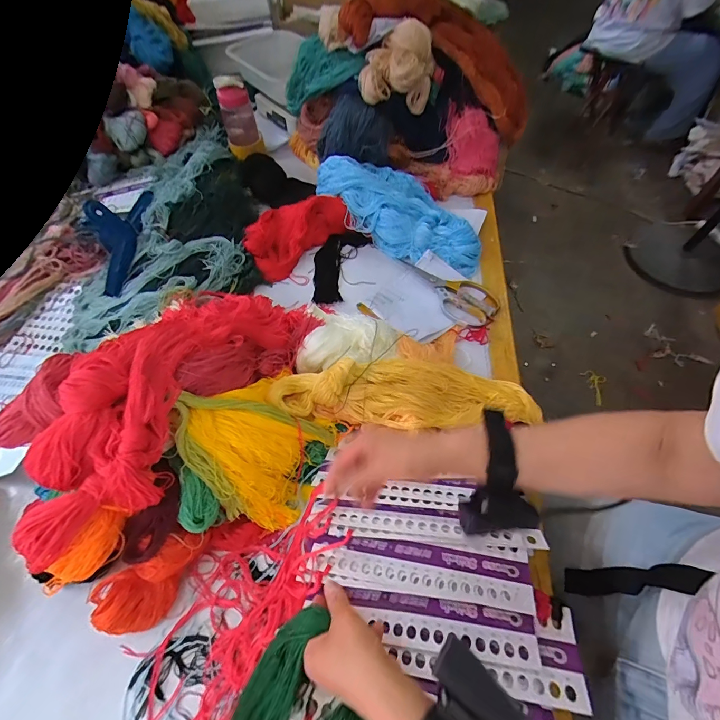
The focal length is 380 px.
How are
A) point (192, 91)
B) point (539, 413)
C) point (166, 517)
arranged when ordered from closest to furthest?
point (166, 517)
point (539, 413)
point (192, 91)

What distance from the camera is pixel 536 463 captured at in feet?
1.142

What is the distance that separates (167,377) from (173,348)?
0.042m

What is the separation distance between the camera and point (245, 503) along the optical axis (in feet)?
1.573

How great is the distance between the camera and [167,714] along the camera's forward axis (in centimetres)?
41.4

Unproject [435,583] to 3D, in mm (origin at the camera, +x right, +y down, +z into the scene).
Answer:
(82, 240, 409)

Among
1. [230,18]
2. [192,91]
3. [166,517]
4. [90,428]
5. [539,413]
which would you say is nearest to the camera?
[90,428]

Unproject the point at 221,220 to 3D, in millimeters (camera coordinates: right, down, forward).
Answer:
(-278, -281, 765)

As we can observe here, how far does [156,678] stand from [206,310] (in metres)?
0.467

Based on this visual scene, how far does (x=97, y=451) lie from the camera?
1.310ft

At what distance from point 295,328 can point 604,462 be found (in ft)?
1.444

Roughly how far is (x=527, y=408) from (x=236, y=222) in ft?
2.127

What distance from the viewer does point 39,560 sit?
37.8 cm

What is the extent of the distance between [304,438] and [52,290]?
0.631m

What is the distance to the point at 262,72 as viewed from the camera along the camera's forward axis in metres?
1.031

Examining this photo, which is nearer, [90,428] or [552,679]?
[552,679]

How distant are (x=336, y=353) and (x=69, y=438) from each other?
33.5 cm

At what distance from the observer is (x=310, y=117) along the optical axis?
0.926 m

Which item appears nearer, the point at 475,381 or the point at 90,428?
the point at 90,428

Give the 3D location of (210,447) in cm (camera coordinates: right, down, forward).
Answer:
(-18.1, 10.7, 46.1)

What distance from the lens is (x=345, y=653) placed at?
1.021 feet

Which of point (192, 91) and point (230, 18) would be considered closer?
point (192, 91)

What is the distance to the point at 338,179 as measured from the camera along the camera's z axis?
31.54 inches
